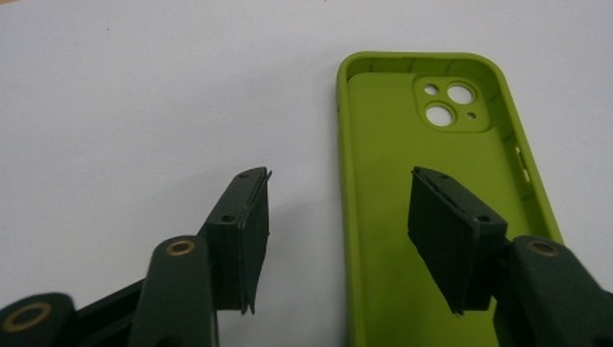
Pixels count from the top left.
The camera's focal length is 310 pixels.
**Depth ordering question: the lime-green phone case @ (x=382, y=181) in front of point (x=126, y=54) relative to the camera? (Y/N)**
Y

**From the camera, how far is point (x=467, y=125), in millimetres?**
142 mm

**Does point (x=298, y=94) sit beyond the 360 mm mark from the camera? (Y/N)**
N

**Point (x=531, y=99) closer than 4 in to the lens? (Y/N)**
N

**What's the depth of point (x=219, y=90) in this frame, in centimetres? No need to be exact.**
15 cm

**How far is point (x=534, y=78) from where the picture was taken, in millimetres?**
156 mm

